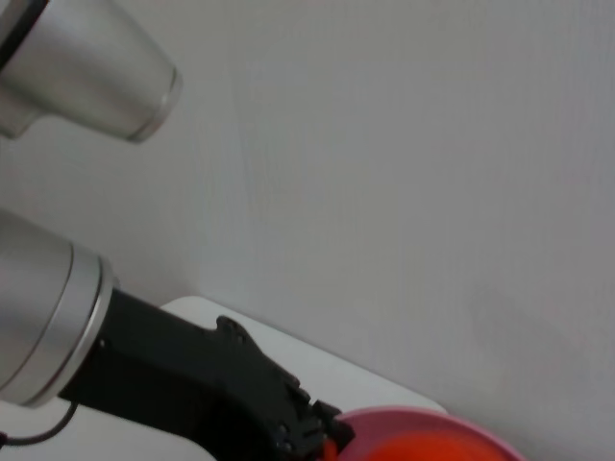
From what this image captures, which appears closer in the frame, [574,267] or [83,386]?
[83,386]

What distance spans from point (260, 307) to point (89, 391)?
411 millimetres

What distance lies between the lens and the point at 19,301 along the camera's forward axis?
250 millimetres

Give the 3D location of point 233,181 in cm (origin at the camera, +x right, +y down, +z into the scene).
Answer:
(-8.7, -5.5, 63.5)

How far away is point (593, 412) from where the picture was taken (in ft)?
1.495

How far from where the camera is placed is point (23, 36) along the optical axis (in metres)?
0.226

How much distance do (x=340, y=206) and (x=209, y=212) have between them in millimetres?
202

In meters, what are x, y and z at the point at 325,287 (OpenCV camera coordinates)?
(0.012, 0.058, 0.604)

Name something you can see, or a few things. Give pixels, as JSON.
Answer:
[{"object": "orange", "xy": [423, 449]}]

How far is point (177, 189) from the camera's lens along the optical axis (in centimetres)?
70.9

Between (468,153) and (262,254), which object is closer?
(468,153)

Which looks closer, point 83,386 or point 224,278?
point 83,386

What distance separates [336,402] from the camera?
0.573 metres

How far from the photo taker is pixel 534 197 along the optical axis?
41.7cm

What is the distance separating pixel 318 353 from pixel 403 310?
0.476ft

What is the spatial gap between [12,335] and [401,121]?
1.056 ft

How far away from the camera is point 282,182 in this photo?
586 millimetres

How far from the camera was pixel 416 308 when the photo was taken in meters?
0.532
